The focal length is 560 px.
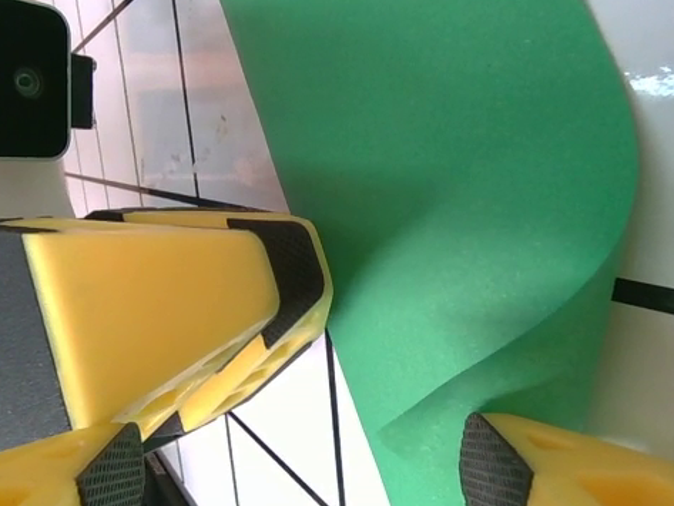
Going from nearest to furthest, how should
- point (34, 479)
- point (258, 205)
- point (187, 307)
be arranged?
point (34, 479) → point (187, 307) → point (258, 205)

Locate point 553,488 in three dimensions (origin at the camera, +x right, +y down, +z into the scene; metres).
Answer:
(0.025, 0.027, 0.068)

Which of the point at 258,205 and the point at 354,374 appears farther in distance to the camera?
the point at 258,205

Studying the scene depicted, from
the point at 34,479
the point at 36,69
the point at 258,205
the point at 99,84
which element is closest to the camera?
the point at 34,479

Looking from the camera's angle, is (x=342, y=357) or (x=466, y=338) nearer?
(x=466, y=338)

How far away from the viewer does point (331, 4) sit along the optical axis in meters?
0.134

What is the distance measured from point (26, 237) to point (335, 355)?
10.3cm

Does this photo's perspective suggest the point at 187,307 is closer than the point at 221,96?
Yes

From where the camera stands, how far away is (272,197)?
185mm

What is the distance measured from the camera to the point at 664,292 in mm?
87

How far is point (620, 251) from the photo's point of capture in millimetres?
91

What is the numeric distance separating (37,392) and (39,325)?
0.012 meters

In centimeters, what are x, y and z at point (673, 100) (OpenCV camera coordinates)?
(4.6, -2.1, 8.1)

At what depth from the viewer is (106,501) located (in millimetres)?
77

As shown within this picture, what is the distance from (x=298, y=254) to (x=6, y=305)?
55mm

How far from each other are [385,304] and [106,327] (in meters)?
0.073

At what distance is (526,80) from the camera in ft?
0.319

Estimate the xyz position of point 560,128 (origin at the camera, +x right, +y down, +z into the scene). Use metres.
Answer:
(0.036, -0.020, 0.094)

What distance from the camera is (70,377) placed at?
0.086 meters

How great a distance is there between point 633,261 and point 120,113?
0.312 meters

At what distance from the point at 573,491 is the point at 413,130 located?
7.5cm

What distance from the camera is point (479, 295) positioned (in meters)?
0.115

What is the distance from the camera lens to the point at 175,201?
0.272 m
